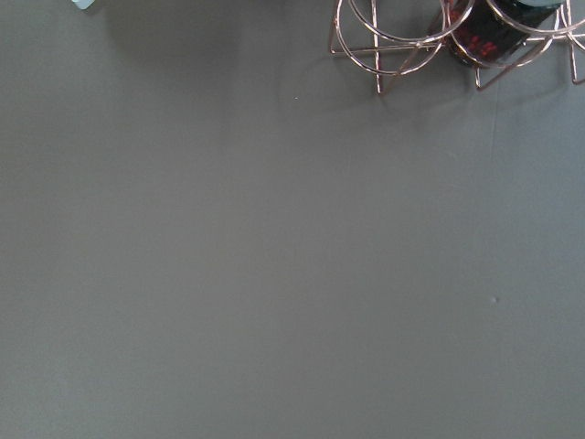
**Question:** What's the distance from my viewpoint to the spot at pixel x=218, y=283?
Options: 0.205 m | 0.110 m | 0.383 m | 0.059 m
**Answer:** 0.383 m

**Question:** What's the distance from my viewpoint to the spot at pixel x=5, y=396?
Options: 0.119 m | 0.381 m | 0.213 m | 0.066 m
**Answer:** 0.381 m

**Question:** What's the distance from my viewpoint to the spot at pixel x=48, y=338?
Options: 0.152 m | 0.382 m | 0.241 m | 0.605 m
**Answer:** 0.382 m

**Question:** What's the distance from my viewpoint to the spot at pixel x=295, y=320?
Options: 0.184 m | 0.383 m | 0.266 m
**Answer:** 0.383 m

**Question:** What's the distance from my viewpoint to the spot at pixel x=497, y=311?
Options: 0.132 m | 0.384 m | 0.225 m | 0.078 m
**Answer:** 0.384 m

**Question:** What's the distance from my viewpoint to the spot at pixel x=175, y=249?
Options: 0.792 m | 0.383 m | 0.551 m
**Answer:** 0.383 m

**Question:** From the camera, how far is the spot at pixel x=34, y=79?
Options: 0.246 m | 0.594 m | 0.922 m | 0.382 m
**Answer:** 0.382 m

